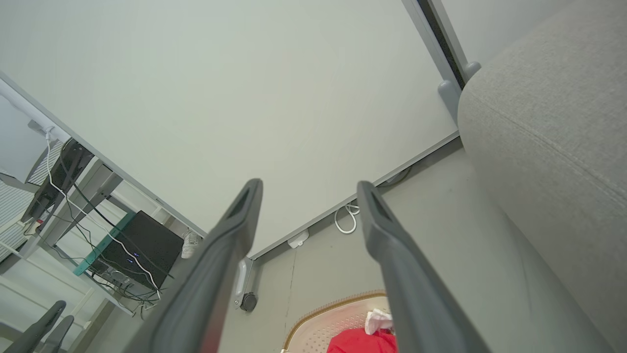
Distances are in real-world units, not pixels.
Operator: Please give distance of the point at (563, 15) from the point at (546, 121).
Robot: 22.7 centimeters.
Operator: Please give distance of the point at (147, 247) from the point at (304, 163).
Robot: 180.7 centimeters.
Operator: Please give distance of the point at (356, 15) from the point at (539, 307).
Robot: 70.7 centimeters.
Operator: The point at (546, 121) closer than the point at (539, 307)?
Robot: Yes.
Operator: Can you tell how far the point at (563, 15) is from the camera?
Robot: 32.4 centimeters.
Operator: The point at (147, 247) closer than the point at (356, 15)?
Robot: No.
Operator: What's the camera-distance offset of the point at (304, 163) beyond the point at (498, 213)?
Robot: 22.8 centimeters.
